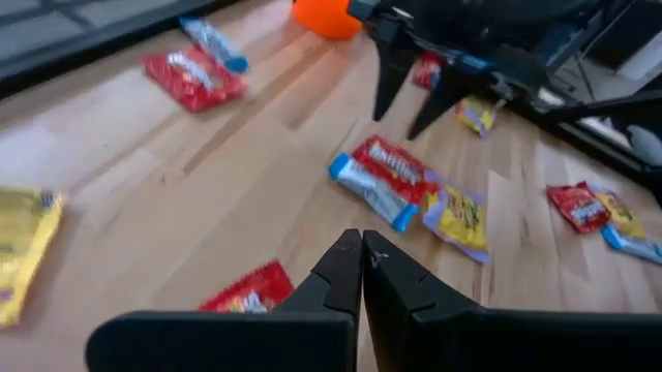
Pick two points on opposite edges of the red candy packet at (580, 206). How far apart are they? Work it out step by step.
True size ≈ 6.7 cm
Edges: (564, 186), (598, 228)
Size in pixels = √((598 − 564)² + (228 − 186)²) = 54 px
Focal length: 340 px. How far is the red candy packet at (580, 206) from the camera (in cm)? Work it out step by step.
Depth = focal length × true size / size in pixels = 340 × 6.7 / 54 = 42.2 cm
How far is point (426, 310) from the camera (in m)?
0.058
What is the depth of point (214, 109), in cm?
32.2
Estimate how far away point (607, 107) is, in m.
0.522
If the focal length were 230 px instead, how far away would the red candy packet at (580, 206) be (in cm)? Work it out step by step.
Depth = focal length × true size / size in pixels = 230 × 6.7 / 54 = 28.5 cm
